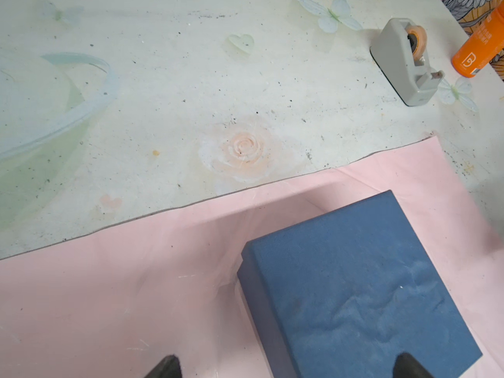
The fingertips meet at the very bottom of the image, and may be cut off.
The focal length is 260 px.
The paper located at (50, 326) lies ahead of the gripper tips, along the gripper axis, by 3 in.
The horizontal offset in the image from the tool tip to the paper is 6 in to the left.
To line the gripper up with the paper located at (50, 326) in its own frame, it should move 6 in to the left and 2 in down.
